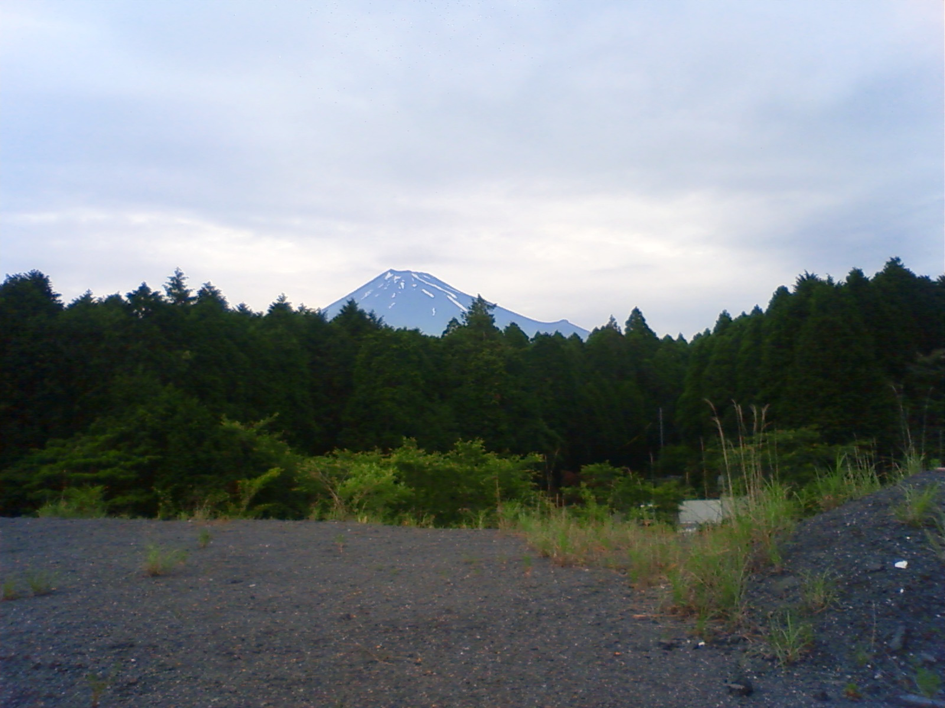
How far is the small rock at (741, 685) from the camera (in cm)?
371.9
